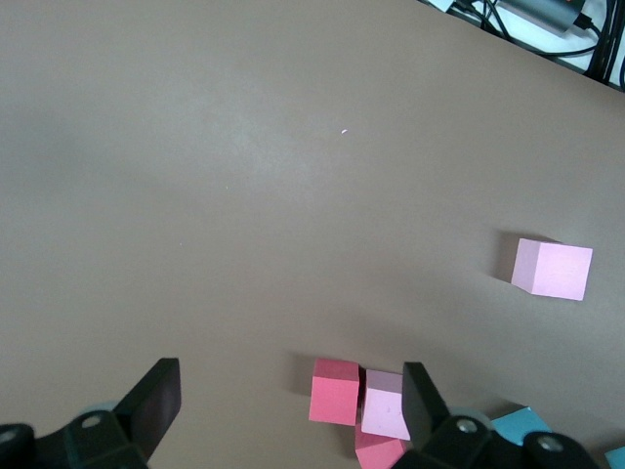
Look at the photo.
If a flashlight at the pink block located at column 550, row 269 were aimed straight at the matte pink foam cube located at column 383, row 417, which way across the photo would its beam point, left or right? Left
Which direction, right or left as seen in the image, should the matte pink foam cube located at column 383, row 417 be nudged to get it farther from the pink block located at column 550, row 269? Left
